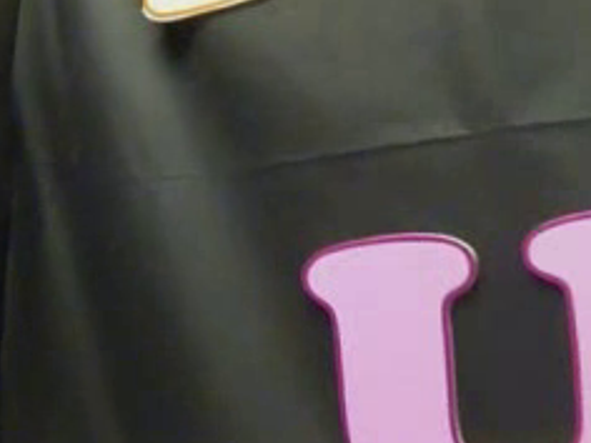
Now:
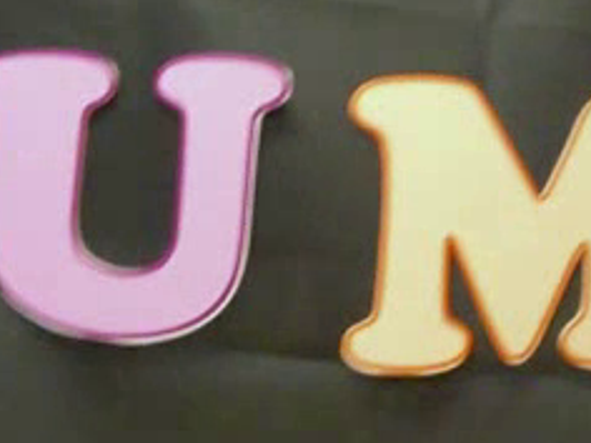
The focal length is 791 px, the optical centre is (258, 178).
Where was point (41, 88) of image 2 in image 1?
[387, 282]
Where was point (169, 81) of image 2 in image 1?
[540, 252]
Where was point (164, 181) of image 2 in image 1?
[556, 367]
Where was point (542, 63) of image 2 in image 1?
out of view
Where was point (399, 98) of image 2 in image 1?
out of view
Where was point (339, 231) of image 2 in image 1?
out of view
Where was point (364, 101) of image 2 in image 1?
out of view
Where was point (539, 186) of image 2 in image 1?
out of view
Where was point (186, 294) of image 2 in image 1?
out of view
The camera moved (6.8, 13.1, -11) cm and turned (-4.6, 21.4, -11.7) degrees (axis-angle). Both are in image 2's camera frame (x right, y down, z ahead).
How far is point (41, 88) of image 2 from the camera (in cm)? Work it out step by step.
In image 1: (387, 282)
Lens distortion: too large to triangulate
Depth by eye ≈ 72.6 cm
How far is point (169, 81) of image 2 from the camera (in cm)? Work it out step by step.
In image 1: (540, 252)
Lens distortion: too large to triangulate
Depth by eye ≈ 71.7 cm
